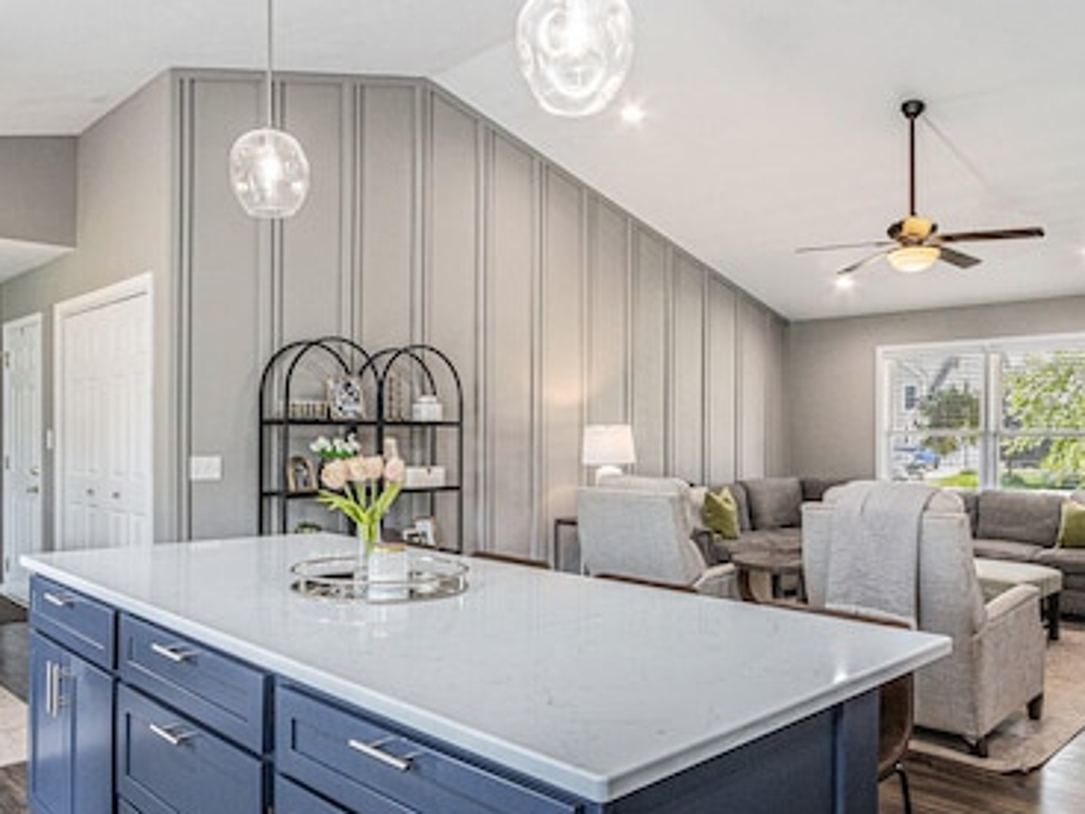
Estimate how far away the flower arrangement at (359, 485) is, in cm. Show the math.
Edge pixels: (362, 446), (362, 552)
True size ~ 25.9 cm
Apparent size = 552 - 446 = 106 px
Focal length ~ 960 px
Depth = focal length * true size / apparent size = 960 * 25.9 / 106 = 234.6 cm
